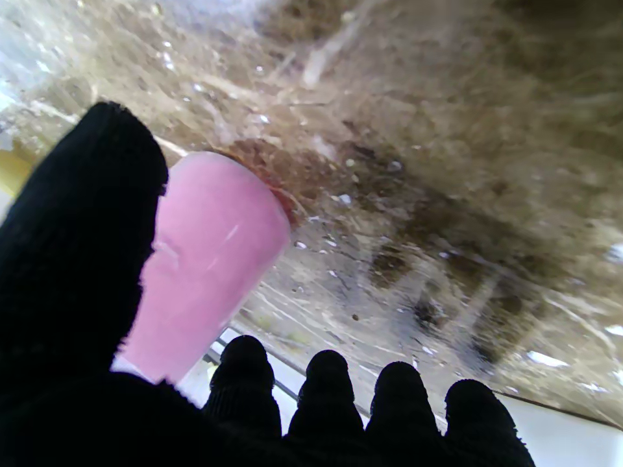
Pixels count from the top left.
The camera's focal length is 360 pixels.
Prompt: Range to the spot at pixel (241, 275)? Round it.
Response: ~5 inches

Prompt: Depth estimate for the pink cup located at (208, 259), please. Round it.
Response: ~5 inches

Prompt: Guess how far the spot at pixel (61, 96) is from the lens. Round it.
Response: ~8 inches

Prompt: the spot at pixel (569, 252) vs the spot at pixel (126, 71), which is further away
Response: the spot at pixel (126, 71)

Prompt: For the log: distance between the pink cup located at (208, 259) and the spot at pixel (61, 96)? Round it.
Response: ~6 inches

